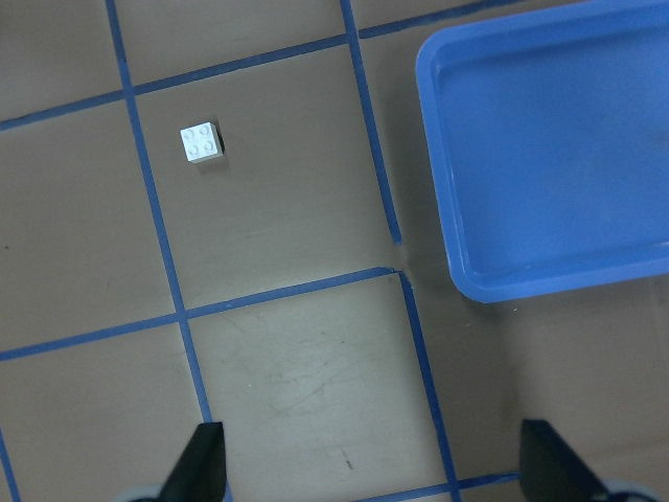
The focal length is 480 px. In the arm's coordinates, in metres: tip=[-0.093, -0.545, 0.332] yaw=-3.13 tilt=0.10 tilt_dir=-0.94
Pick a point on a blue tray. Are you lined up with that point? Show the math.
Blue tray: pixel (545, 104)
Spot straight below the gripper: (371, 297)
Error right in the image ≈ 0.175 m
Error up in the image ≈ 0.193 m
Image right, in the arm's axes = (cos(yaw), sin(yaw)) = (cos(-3.13), sin(-3.13)) = (-1.000, -0.012)
Image up, in the arm's axes = (-sin(yaw), cos(yaw)) = (0.012, -1.000)
Move = error right · image right + error up · image up = 0.175 · (-1.000, -0.012) + 0.193 · (0.012, -1.000) = (-0.173, -0.195) m
New position = tip + move = (-0.093, -0.545) + (-0.173, -0.195) = (-0.266, -0.740) m
Distance to move = √((-0.173)² + (-0.195)²) = 0.261 m
Lined up (within 0.02 m)? 0.261 ≥ 0.02, so no
